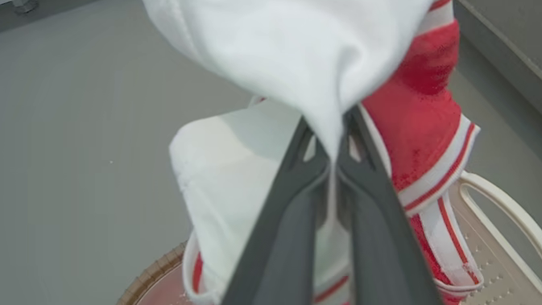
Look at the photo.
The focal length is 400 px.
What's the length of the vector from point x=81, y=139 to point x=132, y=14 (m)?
0.232 metres
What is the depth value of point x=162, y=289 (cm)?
31.0 centimetres
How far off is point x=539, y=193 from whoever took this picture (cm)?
44.6 centimetres
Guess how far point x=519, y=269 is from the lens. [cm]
28.5 centimetres
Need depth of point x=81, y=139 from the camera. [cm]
55.3 centimetres
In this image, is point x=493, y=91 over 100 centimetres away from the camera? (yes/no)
no
